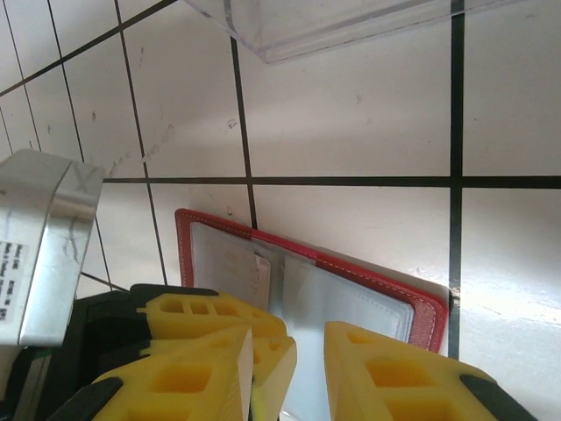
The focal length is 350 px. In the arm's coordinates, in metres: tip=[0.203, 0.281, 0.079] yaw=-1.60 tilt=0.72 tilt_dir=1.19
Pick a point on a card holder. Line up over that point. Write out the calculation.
Card holder: pixel (351, 303)
Spot straight below the gripper: (390, 266)
Offset right in the image ≈ -0.013 m
Offset up in the image ≈ -0.018 m
Image right, in the arm's axes = (cos(yaw), sin(yaw)) = (cos(-1.60), sin(-1.60)) = (-0.029, -1.000)
Image up, in the arm's axes = (-sin(yaw), cos(yaw)) = (1.000, -0.029)
Move = offset right × image right + offset up × image up = -0.013 × (-0.029, -1.000) + (-0.018) × (1.000, -0.029) = (-0.018, 0.014) m
Goal = tip + move = (0.203, 0.281) + (-0.018, 0.014) = (0.185, 0.295) m
Distance to move = √((-0.018)² + 0.014²) = 0.023 m
Lined up before the move (within 0.02 m)? 0.023 ≥ 0.02, so no
